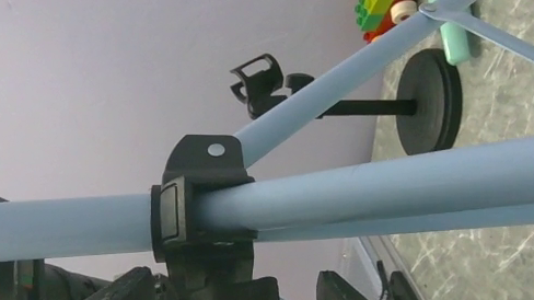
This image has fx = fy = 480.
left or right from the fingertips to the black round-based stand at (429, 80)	right
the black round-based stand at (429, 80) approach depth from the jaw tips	31.3 cm
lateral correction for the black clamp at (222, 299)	left: 0.3 cm
